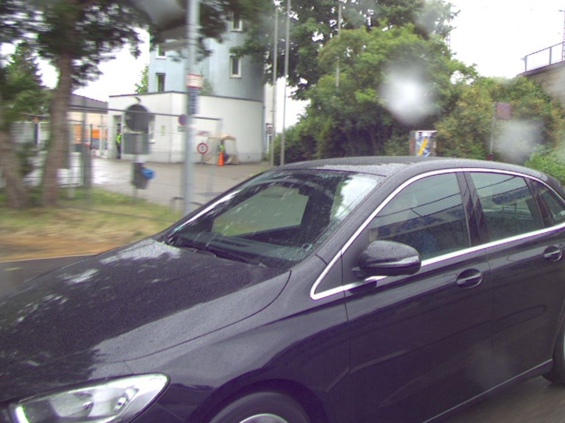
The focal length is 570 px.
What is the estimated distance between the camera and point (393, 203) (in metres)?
2.88

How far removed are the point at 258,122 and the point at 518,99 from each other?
17.9m

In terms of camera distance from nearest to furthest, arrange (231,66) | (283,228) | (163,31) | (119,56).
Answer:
(283,228)
(163,31)
(119,56)
(231,66)

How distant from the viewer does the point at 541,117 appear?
19.3 m

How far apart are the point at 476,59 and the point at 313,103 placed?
23.7ft

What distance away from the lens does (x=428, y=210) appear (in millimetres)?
3501

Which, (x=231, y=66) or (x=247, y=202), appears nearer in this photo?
(x=247, y=202)

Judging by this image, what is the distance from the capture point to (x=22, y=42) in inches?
403

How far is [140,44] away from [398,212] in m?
10.5

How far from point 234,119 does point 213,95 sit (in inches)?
78.2

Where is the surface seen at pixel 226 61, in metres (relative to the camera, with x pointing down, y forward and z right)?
(-9.03, 35.27, -3.45)

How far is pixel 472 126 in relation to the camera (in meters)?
18.3

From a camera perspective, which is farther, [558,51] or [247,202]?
[558,51]

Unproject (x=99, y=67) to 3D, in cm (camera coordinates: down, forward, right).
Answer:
(-308, 1268, -403)

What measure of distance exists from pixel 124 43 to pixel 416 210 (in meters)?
10.6

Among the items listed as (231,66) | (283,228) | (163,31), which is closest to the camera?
(283,228)

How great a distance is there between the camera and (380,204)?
2873mm

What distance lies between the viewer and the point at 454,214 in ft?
11.7

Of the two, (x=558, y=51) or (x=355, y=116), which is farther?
(x=558, y=51)

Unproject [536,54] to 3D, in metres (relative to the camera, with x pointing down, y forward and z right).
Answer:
(-9.56, 34.32, 16.11)

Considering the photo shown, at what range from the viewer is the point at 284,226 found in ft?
13.5

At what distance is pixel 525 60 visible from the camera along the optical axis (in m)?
33.8

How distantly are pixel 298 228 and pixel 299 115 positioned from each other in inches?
985
